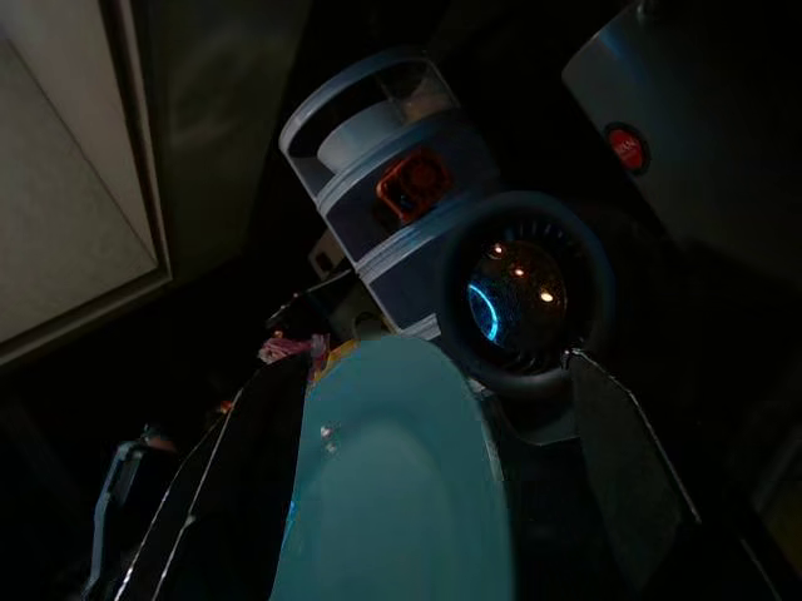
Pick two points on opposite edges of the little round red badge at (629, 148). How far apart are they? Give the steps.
Real size ≈ 4.4 cm
Edge pixels: (613, 124), (643, 169)
Size in the image = sqrt((643 - 613)^2 + (169 - 124)^2) = 54 px
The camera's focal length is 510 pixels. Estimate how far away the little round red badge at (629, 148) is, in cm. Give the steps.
Depth = focal length * real size / size in the image = 510 * 4.4 / 54 = 41.6 cm
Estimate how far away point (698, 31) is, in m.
0.357
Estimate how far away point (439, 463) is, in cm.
17.6
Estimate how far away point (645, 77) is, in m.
0.377
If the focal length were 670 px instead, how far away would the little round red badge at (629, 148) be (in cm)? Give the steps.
Depth = focal length * real size / size in the image = 670 * 4.4 / 54 = 54.6 cm
